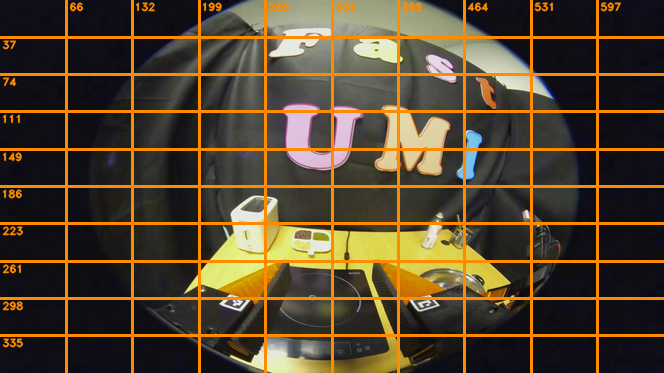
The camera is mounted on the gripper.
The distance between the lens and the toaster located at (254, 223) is 19 inches.
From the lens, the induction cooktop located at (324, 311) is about 11 inches away.
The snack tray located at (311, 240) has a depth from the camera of 25 inches.
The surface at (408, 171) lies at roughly 25 inches from the camera.
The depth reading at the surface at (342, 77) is 21 inches.
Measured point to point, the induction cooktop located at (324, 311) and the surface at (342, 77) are 34 inches apart.
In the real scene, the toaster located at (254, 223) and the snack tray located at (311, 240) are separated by 10 inches, point to point.
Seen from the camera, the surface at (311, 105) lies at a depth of 23 inches.
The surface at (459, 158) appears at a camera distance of 24 inches.
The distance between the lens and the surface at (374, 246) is 26 inches.
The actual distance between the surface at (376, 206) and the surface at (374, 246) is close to 8 inches.
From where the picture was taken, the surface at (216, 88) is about 19 inches away.
